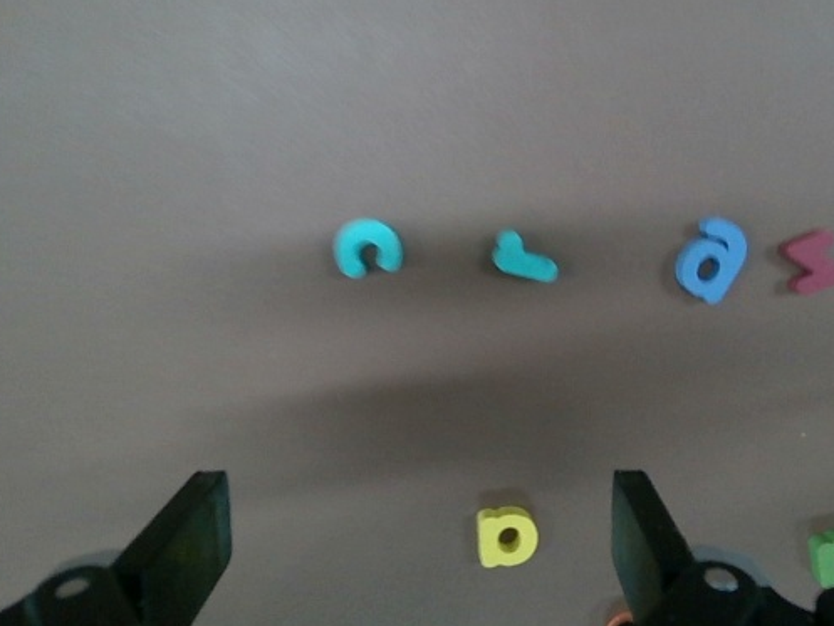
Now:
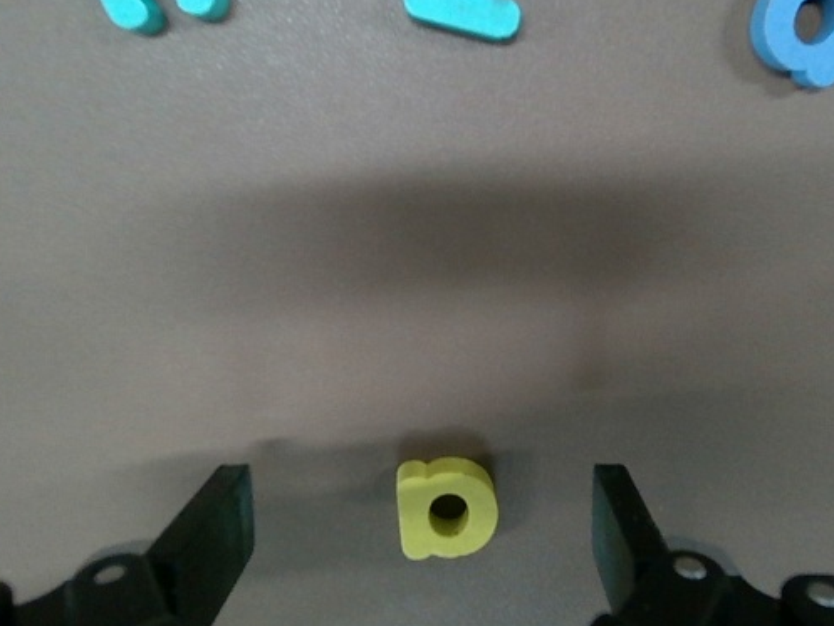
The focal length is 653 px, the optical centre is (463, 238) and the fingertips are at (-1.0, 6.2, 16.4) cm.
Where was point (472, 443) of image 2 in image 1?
[522, 497]
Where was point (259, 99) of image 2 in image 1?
[412, 314]
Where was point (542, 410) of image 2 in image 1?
[562, 478]
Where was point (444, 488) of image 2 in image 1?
[507, 523]
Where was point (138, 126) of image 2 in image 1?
[347, 328]
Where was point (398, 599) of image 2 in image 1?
[476, 593]
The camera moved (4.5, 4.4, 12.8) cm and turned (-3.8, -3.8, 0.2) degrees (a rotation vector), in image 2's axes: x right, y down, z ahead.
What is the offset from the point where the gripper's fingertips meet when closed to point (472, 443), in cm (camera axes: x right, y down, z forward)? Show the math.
Same point in image 1: (522, 497)
Lens distortion: small
Without the rotation = (522, 497) rotated by (3.8, 3.8, -0.2) degrees = (565, 450)
Disparity in x = 565 - 472 = 93 px
Pixels from centre = 565 - 463 = 102 px
Depth = (focal length × move right - pixels from centre × move ahead) / disparity = (653 × 4.5 - 102 × 12.8) / 93 = (2938.5 - 1305.6) / 93 = 1632.9 / 93 = 17.6 cm
Right of the camera = (x - centre x) × depth / focal length = (472 - 463) × 17.6 / 653 = 0.2 cm
Down from the camera = (y - centre y) × depth / focal length = (443 - 238) × 17.6 / 653 = 5.5 cm
Offset = (right, down, depth) - fingertips = (0.2, 5.5, 17.6) - (-1.0, 6.2, 16.4) = (1.2, -0.7, 1.2) cm
Is that point where the fingertips would close? maybe
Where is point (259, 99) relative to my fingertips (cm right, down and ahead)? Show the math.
Same point in image 1: (412, 314)
Lens distortion: small
Without the rotation = (412, 314) rotated by (3.8, 3.8, -0.2) degrees = (456, 270)
Disparity in x = 456 - 259 = 197 px
Pixels from centre = 456 - 463 = -7 px
Depth = (focal length × move right - pixels from centre × move ahead) / disparity = (653 × 4.5 - (-7) × 12.8) / 197 = (2938.5 - (-89.6)) / 197 = 3028.1 / 197 = 15.4 cm
Right of the camera = (x - centre x) × depth / focal length = (259 - 463) × 15.4 / 653 = -4.8 cm
Down from the camera = (y - centre y) × depth / focal length = (99 - 238) × 15.4 / 653 = -3.3 cm
Offset = (right, down, depth) - fingertips = (-4.8, -3.3, 15.4) - (-1.0, 6.2, 16.4) = (-3.8, -9.5, -1.0) cm
Is that point where the fingertips would close? no
